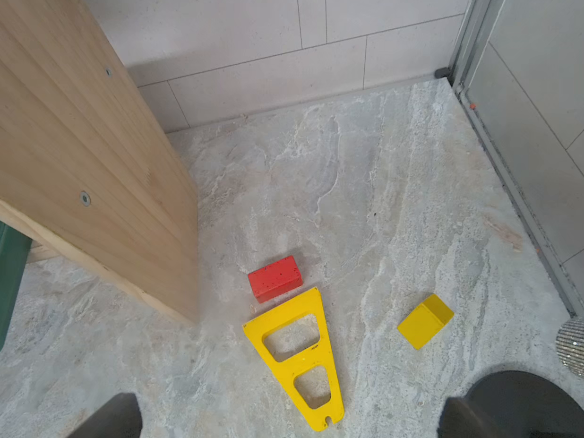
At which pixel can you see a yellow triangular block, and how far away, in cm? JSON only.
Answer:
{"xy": [293, 360], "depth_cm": 33.8}

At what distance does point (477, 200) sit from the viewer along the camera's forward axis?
41.5 cm

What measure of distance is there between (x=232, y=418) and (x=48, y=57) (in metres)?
0.333

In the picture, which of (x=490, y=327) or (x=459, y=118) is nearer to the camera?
(x=490, y=327)

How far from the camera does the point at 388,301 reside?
36.8 centimetres

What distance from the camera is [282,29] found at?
45.5cm

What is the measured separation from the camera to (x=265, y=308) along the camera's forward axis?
382 mm

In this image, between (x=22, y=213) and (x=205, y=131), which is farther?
(x=205, y=131)

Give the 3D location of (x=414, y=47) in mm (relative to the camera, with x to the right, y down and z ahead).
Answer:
(191, -249, 507)

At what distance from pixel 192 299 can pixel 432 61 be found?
1.647 ft

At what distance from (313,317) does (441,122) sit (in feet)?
1.088

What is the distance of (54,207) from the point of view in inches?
7.53

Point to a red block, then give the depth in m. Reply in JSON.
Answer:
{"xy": [275, 278], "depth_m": 0.368}

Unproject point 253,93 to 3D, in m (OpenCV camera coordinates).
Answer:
(-0.064, -0.191, 0.529)

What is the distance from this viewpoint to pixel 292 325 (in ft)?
1.209

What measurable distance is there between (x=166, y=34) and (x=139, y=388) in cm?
42.0

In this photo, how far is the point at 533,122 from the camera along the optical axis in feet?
1.352

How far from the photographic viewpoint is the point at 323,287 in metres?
0.387

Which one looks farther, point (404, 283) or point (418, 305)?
point (404, 283)

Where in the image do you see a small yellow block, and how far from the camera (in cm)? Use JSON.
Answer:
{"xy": [425, 321], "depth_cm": 33.2}
